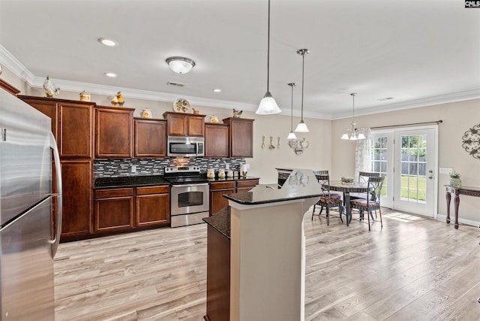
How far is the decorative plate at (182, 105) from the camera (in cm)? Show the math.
Edge pixels: (172, 105), (190, 105)
Physical size ≈ 35.9 cm
Size in pixels = 190 − 172 = 18 px
Focal length ≈ 230 px
Depth = focal length × physical size / size in pixels = 230 × 35.9 / 18 = 458.7 cm
